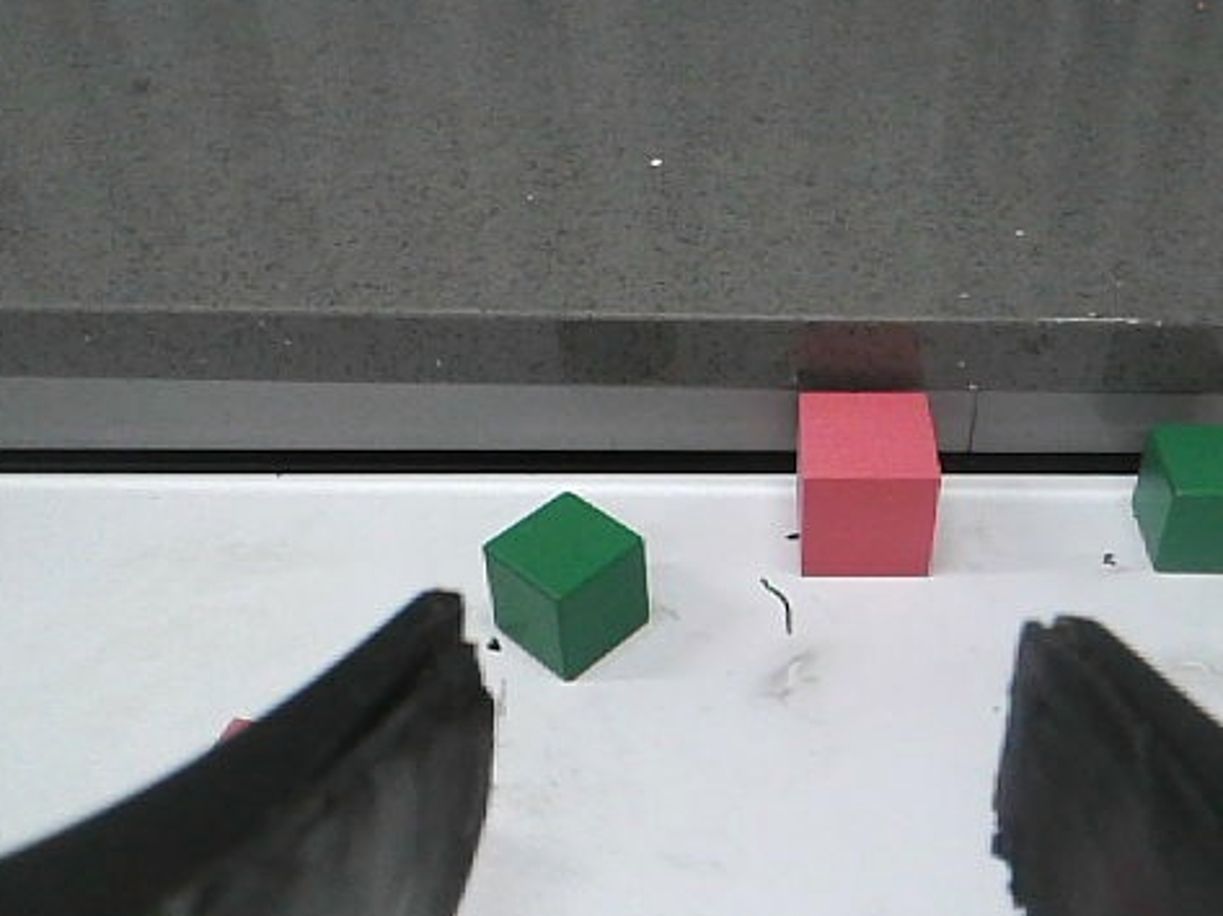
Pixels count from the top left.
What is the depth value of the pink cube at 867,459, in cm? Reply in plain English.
The camera is separated from the pink cube at 867,459 by 54.5 centimetres.
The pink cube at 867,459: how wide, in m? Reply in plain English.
The width across the pink cube at 867,459 works out to 0.059 metres.
